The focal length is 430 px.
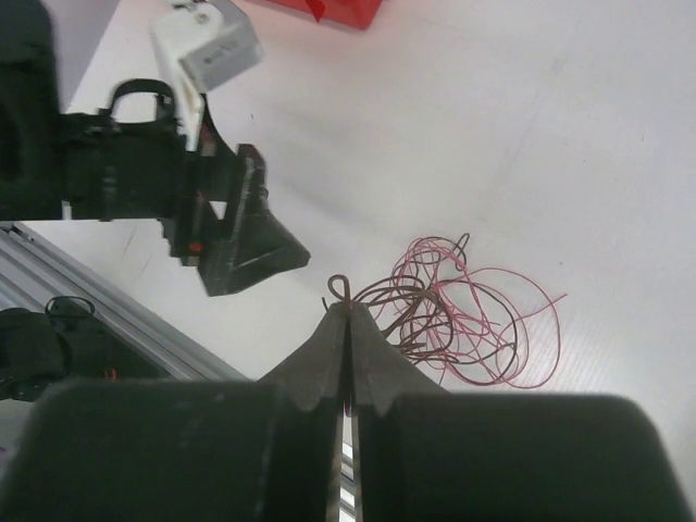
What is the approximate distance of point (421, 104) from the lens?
18.47 inches

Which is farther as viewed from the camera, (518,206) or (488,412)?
(518,206)

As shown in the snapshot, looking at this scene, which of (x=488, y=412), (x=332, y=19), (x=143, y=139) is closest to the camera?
(x=488, y=412)

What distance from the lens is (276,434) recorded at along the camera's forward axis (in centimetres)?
3.4

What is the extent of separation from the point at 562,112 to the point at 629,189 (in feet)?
0.329

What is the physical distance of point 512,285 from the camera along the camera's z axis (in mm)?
422

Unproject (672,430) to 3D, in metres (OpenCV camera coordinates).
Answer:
(0.282, 0.148, 0.373)

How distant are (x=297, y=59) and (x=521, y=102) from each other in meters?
0.268

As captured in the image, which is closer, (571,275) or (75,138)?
(75,138)

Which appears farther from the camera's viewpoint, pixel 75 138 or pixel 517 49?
pixel 517 49

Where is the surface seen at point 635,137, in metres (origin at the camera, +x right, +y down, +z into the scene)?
(0.273, -0.122, 0.409)

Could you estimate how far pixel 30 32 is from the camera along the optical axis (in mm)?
165

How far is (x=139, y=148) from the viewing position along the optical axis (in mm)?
239

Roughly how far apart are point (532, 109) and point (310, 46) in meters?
0.270

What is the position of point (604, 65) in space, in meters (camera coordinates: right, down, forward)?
(0.251, -0.198, 0.424)

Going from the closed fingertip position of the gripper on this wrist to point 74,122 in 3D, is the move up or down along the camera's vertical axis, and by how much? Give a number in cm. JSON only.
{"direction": "up", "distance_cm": 8.8}

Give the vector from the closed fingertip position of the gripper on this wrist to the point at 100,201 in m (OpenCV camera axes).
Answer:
(-0.140, -0.052, 0.087)

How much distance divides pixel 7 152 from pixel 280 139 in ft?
1.102

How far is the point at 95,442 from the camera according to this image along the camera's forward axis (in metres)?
0.031

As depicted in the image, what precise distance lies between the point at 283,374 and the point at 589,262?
1.328ft

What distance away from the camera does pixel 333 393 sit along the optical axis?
7.1 centimetres

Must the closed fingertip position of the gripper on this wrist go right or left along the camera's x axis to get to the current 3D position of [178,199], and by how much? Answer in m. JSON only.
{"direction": "left", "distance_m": 0.105}

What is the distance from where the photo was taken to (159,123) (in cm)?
25.0

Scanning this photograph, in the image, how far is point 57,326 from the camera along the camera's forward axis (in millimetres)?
503

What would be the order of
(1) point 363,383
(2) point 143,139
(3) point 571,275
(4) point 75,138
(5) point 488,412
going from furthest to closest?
(3) point 571,275 > (2) point 143,139 > (4) point 75,138 > (1) point 363,383 > (5) point 488,412

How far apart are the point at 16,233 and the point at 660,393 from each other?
32.03 inches

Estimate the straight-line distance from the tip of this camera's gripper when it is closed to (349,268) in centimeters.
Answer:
31.7
